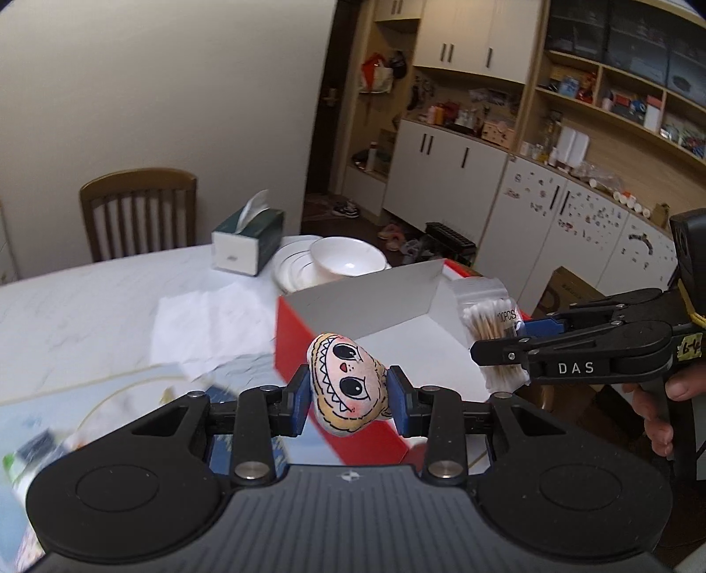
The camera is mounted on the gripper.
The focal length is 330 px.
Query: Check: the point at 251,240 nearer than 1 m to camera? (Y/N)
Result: Y
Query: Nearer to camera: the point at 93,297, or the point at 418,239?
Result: the point at 93,297
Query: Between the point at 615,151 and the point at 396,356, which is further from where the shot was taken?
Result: the point at 615,151
